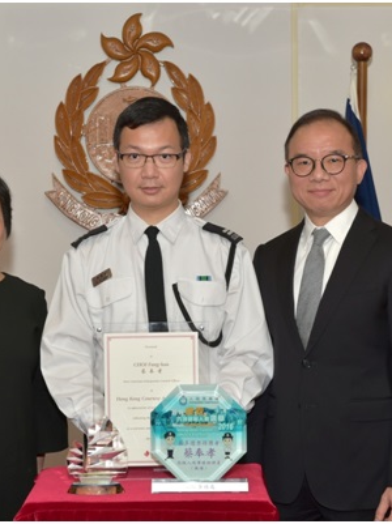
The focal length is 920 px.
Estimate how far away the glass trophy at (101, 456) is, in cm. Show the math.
Edge pixels: (102, 419), (102, 495)
True span ≈ 17.4 cm
Span in the image = 495 − 419 = 76 px
Depth = focal length × true span ÷ span in the image = 920 × 17.4 ÷ 76 = 210.6 cm
